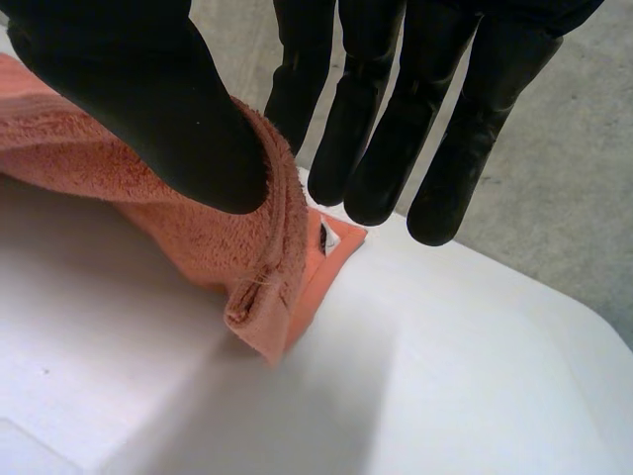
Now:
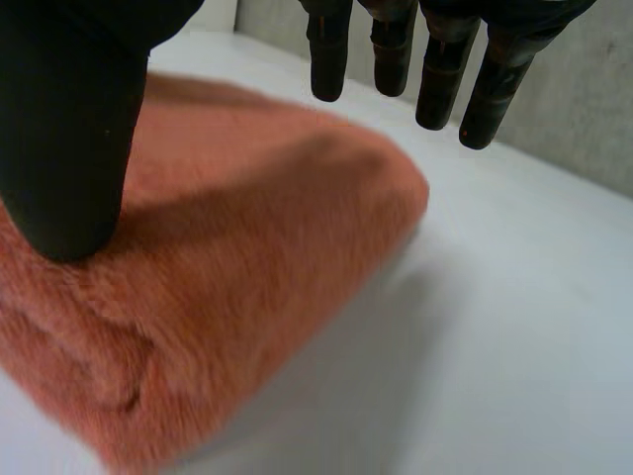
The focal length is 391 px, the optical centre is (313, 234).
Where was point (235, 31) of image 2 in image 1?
out of view
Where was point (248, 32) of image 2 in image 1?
out of view
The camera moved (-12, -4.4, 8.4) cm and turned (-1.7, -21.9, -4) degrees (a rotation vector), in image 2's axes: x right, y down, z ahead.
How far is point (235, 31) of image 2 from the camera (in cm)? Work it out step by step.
Match in image 1: out of view, so can't triangulate
Estimated depth ~ 84.0 cm
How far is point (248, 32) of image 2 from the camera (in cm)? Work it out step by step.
Match in image 1: out of view, so can't triangulate
Estimated depth ~ 82.7 cm
